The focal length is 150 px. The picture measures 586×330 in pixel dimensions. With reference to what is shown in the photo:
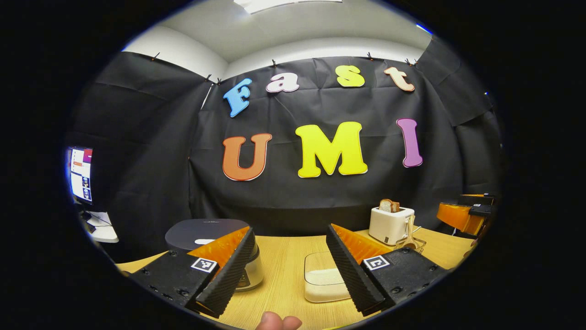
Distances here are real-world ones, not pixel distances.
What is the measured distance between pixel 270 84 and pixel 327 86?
1.310 ft

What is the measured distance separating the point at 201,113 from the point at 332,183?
111.4 cm

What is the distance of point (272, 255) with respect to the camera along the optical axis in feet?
1.54

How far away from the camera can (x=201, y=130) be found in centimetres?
88.0

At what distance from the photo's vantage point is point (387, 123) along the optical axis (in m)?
0.64

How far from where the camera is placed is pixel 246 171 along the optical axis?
77.5 cm

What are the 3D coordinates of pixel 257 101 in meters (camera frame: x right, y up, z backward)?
(-0.234, 0.504, -0.874)

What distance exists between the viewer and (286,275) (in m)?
0.32

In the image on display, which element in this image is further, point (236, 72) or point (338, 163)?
point (236, 72)

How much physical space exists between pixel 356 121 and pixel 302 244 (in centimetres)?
73.5

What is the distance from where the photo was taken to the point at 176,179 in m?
0.71

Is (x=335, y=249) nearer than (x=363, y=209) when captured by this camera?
Yes

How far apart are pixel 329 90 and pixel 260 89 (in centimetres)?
49.1

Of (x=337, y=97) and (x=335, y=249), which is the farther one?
(x=337, y=97)

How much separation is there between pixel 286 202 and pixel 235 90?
3.283 feet

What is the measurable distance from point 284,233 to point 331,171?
0.44 m

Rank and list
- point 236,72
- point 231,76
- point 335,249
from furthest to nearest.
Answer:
point 236,72
point 231,76
point 335,249

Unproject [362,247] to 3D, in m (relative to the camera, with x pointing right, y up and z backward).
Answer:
(0.057, -0.075, -0.091)

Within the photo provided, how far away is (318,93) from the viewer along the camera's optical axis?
2.461ft

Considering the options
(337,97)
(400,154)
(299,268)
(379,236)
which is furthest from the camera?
(337,97)

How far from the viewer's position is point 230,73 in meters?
1.35

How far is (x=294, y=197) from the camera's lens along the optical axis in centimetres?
69.2

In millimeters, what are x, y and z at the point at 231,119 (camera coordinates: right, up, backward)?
(-422, 370, -903)
